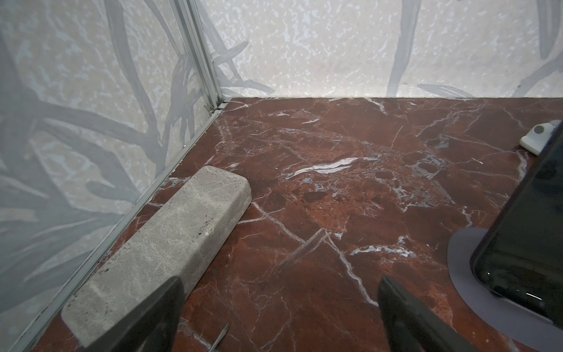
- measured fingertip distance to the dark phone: 13 centimeters.
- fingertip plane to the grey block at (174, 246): 6 centimeters.
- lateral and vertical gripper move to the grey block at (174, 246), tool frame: Left: 9 centimeters, then down: 4 centimeters.
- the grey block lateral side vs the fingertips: Left.
